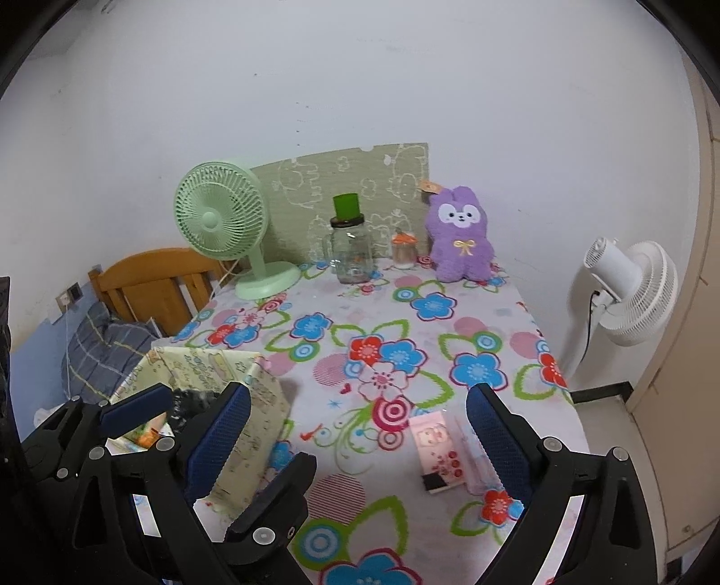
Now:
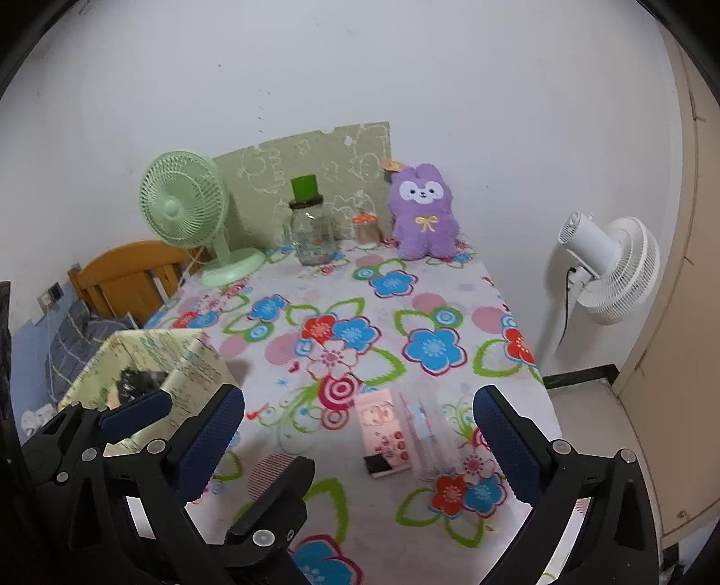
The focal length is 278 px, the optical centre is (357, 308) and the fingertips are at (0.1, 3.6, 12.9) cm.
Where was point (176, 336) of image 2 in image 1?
[229, 357]
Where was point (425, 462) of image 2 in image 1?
[478, 478]
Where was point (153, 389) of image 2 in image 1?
[203, 409]
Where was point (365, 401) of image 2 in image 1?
[419, 423]
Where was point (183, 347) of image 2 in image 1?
[236, 369]
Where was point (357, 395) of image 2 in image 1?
[410, 417]
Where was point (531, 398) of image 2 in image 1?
[563, 418]
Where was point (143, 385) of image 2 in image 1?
[195, 407]
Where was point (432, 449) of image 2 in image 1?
[483, 467]
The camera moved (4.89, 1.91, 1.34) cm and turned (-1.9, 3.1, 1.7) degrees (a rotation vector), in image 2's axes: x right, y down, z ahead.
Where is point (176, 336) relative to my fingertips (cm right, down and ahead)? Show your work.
Same point in image 1: (229, 357)
Lens distortion: too large to triangulate
Depth by eye ~ 27.0 cm
Right of the camera ~ -21.0 cm
Down from the camera ~ 3.3 cm
From the fingertips = (right, down, depth) - fingertips = (-21.0, 3.3, 27.0) - (0.1, 3.6, 12.9) = (-21.1, -0.3, 14.1) cm
Between the fingers? no
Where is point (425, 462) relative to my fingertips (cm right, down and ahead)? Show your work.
Same point in image 1: (478, 478)
Lens distortion: too large to triangulate
Depth by eye ~ 21.0 cm
Right of the camera ~ 6.0 cm
Down from the camera ~ 13.4 cm
From the fingertips = (right, down, depth) - fingertips = (6.0, 13.4, 21.0) - (0.1, 3.6, 12.9) = (5.9, 9.8, 8.1) cm
Between the fingers? no
